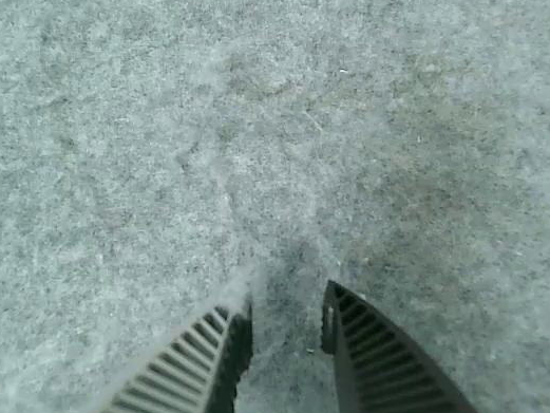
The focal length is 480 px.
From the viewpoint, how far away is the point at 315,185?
6.75 inches

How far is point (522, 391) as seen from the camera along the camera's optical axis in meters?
0.146

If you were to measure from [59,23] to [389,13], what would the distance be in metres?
0.133

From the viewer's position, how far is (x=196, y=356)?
9.8cm

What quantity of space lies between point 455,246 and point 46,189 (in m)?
0.146

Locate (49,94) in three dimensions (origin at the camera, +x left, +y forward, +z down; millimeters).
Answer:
(87, 188, -43)

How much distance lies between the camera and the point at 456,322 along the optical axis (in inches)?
6.05

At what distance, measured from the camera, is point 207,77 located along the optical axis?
0.188 m

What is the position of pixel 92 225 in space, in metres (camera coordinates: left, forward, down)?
(0.064, 0.170, 0.007)

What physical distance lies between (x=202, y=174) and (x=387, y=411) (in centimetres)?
11.2

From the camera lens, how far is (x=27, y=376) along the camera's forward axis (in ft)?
0.507

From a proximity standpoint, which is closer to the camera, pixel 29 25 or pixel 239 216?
pixel 239 216

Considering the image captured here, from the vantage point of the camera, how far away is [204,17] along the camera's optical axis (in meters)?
0.197

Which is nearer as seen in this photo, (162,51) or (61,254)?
(61,254)

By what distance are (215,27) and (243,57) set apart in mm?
18

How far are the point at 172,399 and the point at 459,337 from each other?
0.339 feet

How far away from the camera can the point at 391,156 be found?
174mm

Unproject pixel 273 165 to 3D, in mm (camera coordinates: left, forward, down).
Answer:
(0, 175, -15)

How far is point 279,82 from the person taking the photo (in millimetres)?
186

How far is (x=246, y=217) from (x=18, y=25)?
0.411 ft
